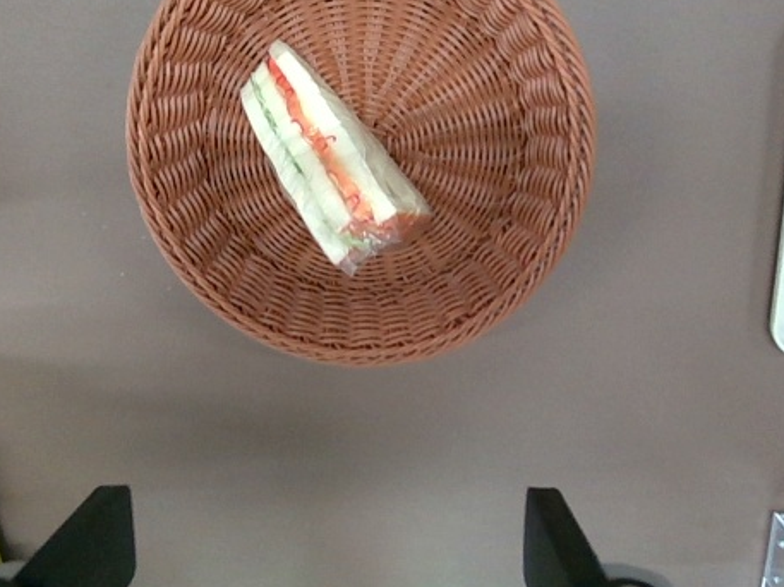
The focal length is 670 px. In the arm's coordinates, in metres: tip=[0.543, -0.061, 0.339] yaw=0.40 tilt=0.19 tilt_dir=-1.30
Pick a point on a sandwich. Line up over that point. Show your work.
Sandwich: at (331, 158)
Going straight down, the gripper lands at: (367, 246)
Gap right in the picture ≈ -0.021 m
Gap up in the picture ≈ 0.041 m
Picture right, in the arm's axes = (cos(yaw), sin(yaw)) = (cos(0.40), sin(0.40)) = (0.921, 0.389)
Picture up, in the arm's axes = (-sin(yaw), cos(yaw)) = (-0.389, 0.921)
Move = gap right * picture right + gap up * picture up = -0.021 * (0.921, 0.389) + 0.041 * (-0.389, 0.921) = (-0.035, 0.030) m
Target = tip + move = (0.543, -0.061) + (-0.035, 0.030) = (0.508, -0.031) m
Length of the move = sqrt((-0.035)^2 + 0.030^2) = 0.046 m
Lined up to begin with (within 0.02 m)? 0.046 >= 0.02, so no
